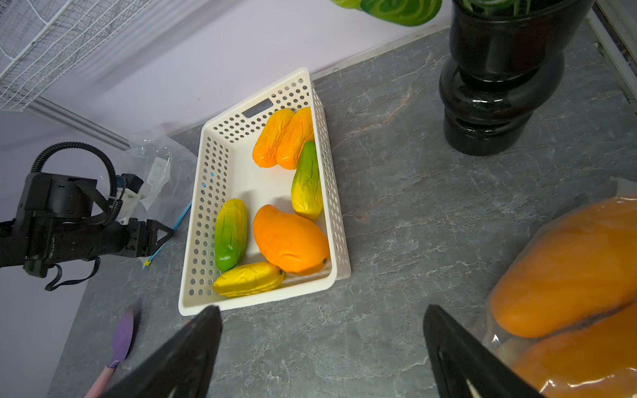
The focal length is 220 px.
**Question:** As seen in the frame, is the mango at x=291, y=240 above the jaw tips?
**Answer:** Yes.

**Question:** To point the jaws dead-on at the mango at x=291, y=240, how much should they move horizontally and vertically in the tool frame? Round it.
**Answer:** Left by 4cm, down by 10cm.

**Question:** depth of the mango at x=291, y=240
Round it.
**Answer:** Roughly 30cm.

